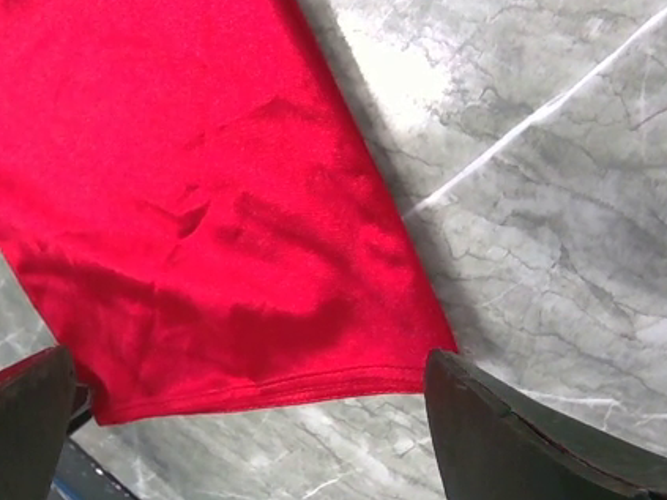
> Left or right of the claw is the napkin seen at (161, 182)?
The napkin seen at (161, 182)? left.
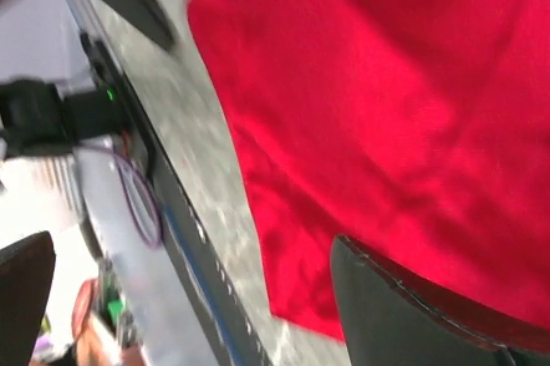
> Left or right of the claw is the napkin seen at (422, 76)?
The napkin seen at (422, 76)? right.
